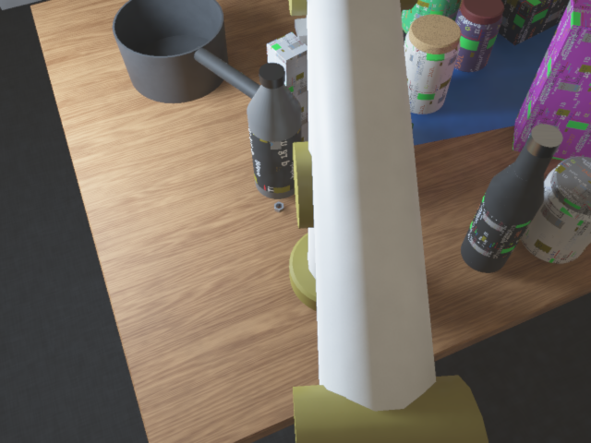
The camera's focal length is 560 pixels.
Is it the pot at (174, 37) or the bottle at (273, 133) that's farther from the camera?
The pot
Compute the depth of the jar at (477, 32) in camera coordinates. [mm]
Around 862 mm
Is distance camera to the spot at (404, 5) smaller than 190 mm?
No
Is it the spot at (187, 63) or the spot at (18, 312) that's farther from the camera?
The spot at (18, 312)
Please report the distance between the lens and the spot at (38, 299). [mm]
Around 1604 mm
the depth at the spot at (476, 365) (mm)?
Around 1487 mm
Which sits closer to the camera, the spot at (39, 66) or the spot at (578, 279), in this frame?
The spot at (578, 279)
